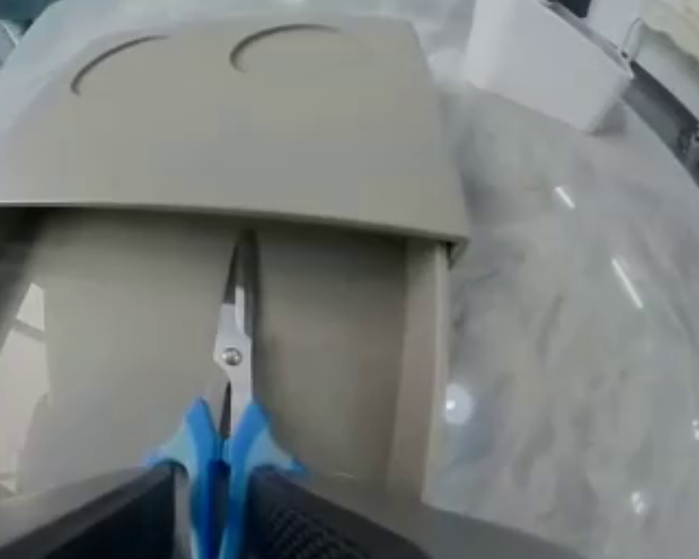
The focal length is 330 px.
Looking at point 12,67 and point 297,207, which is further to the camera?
point 12,67

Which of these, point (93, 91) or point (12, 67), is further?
point (12, 67)

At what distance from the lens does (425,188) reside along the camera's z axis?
4.64 inches

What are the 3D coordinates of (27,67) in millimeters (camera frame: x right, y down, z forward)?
(-380, -302, 251)

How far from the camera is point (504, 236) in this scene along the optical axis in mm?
174

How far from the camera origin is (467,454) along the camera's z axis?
0.122 m

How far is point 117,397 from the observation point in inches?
3.88

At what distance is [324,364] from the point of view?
12.2 cm

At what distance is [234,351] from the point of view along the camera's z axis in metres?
0.115

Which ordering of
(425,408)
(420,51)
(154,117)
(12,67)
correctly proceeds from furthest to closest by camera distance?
(12,67)
(420,51)
(154,117)
(425,408)

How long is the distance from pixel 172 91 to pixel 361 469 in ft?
0.605

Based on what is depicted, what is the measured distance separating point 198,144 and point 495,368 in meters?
0.150

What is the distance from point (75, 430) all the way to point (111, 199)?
0.094m

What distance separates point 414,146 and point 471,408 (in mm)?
102

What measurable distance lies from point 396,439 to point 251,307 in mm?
72

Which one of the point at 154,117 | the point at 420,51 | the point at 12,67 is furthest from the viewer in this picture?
the point at 12,67

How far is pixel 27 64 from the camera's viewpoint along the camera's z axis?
0.833ft

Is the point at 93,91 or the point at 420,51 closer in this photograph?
the point at 93,91

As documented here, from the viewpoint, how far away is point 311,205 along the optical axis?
106 mm

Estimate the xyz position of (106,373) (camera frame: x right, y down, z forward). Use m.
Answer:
(-0.093, 0.037, 0.101)

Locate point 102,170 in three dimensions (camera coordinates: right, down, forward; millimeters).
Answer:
(-94, -47, 103)

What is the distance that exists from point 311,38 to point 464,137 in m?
0.110

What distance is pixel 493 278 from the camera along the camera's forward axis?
16.1cm
